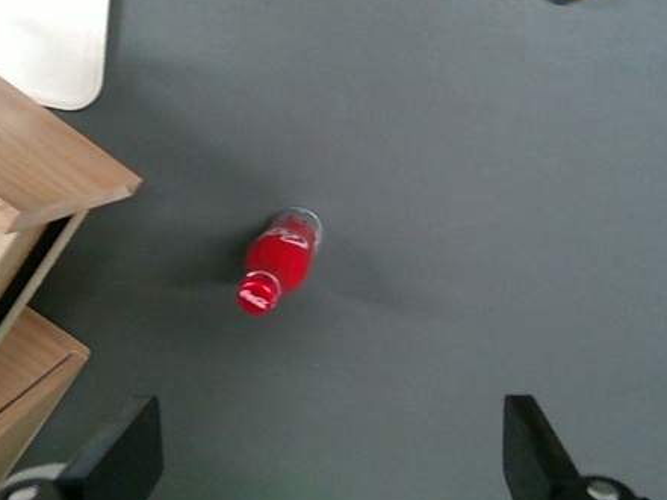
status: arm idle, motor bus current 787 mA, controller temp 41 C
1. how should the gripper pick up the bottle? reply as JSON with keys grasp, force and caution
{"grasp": "close the jaws across the middle of the body", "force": "gentle to moderate", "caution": "avoid squeezing hard or knocking it over"}
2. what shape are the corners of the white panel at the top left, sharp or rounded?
The visible corner of the white panel is rounded.
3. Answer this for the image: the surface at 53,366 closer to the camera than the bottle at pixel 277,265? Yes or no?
No.
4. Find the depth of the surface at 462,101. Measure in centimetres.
56 centimeters.
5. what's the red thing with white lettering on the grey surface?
It's a small Coca-Cola bottle.
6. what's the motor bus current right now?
The motor bus current is 787 mA.
